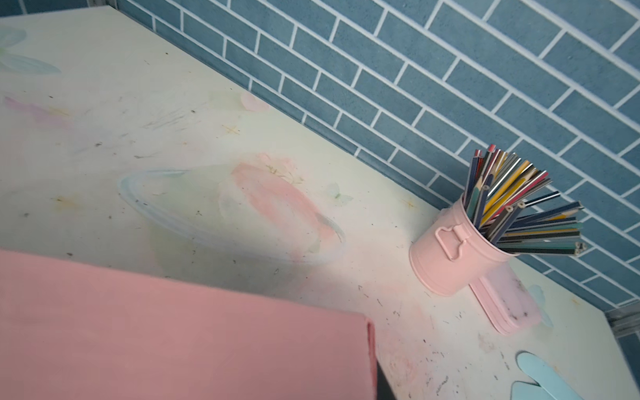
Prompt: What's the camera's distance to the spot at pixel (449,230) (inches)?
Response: About 13.0 inches

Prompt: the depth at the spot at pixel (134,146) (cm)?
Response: About 35.1 centimetres

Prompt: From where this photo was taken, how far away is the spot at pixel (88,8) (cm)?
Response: About 49.9 centimetres

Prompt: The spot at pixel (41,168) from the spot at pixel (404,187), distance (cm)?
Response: About 53.3 centimetres

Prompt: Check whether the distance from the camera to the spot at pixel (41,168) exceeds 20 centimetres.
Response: Yes

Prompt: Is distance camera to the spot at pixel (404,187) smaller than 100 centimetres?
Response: Yes

